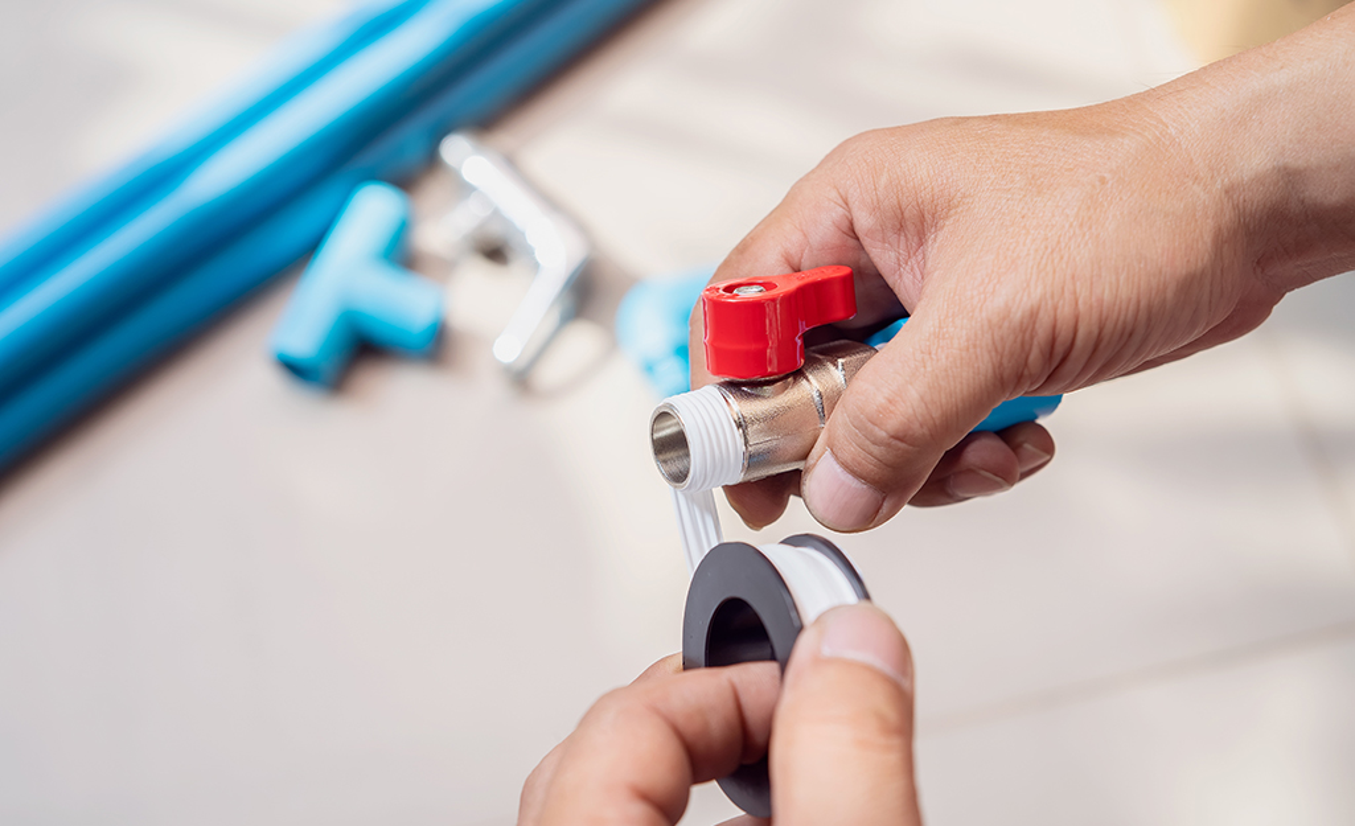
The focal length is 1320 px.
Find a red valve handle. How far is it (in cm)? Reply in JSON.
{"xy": [771, 320], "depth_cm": 28.3}
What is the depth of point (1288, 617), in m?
0.399
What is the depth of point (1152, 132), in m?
0.289
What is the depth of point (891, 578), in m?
0.412
